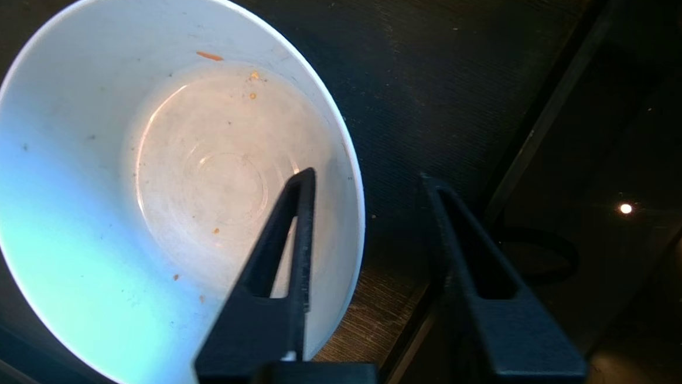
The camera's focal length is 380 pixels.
Question: In the actual world, the point at (78, 154) is how far from the point at (33, 14)?
A. 1.8 centimetres B. 2.9 centimetres C. 4.8 centimetres D. 7.9 centimetres
Answer: D.

Question: In the actual world, the point at (103, 299) is how far from the point at (69, 371)?
A. 9.3 centimetres B. 4.8 centimetres
Answer: A.

Question: In the actual world, the point at (626, 205) is how far from the point at (405, 157)?
A. 8.1 centimetres B. 5.0 centimetres
Answer: A.

Question: Which lies at a shorter distance from the camera: the point at (420, 24) or the point at (33, 14)?
A. the point at (33, 14) B. the point at (420, 24)
Answer: B.

Question: How far is the point at (626, 205) from me, looking through this camera?
A. 13.6 centimetres B. 21.6 centimetres C. 34.2 centimetres
Answer: A.

